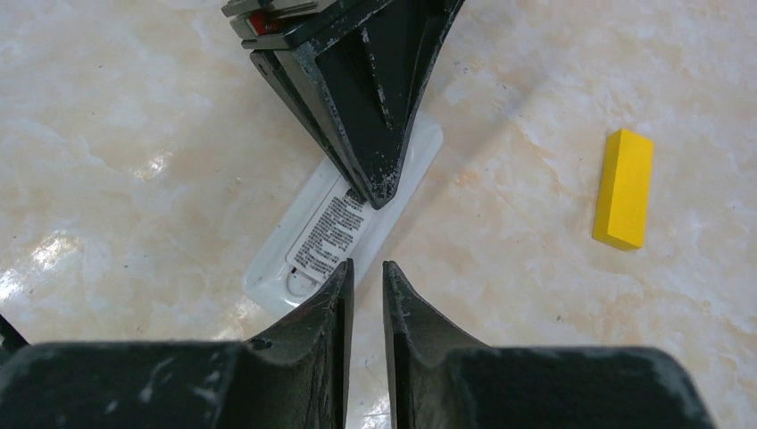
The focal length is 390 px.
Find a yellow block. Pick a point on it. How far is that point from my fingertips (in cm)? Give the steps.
Where the fingertips would meet: pixel (368, 270), depth ≈ 14.9 cm
Yellow block: pixel (627, 170), depth ≈ 24.0 cm
Ahead = object depth - fingertip depth = 24.0 - 14.9 = 9.1 cm
Right of the fingertips ≈ 16.0 cm
Down from the fingertips ≈ -5.0 cm
Distance = √(ahead² + right² + down²) = √(9.1² + 16.0² + (-5.0)²) = 19.1 cm
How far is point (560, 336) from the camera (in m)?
0.218
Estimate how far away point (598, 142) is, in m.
0.257
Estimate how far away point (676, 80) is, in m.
0.287
